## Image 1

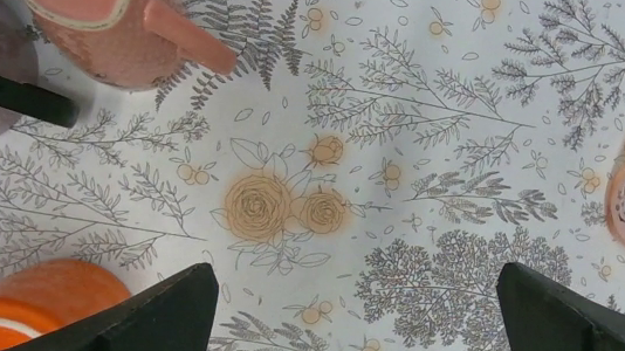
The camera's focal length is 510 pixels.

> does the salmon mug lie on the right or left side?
left
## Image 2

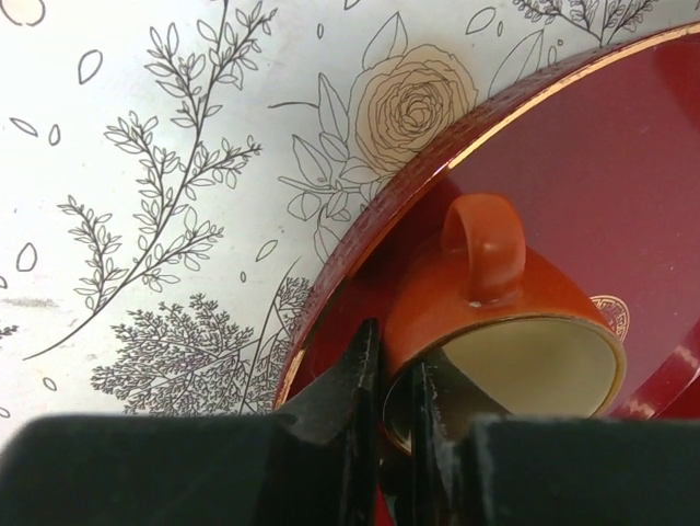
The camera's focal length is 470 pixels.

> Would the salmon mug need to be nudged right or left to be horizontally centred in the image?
left
